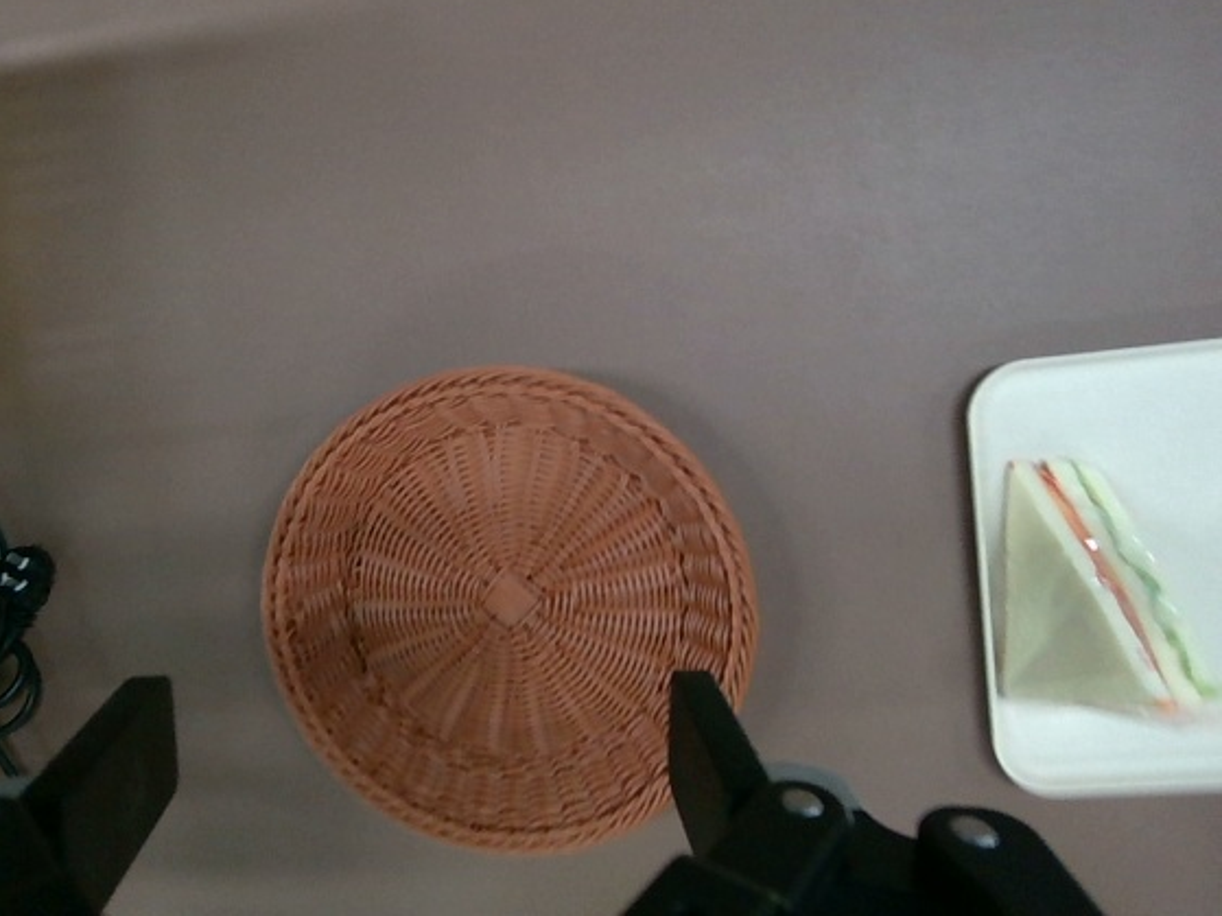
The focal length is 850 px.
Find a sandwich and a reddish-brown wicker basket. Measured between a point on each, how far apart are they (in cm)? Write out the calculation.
Sandwich: at (1094, 626), depth ≈ 50.2 cm
Reddish-brown wicker basket: at (501, 560), depth ≈ 53.9 cm
Difference in the image plane ≈ 35.5 cm
Depth difference = 53.9 − 50.2 = 3.7 cm
Straight-line distance = √(difference in the image plane² + depth difference²) = √(35.5² + 3.7²) = 35.7 cm
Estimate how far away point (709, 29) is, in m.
0.511
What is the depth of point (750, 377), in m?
0.523
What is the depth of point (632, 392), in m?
0.532
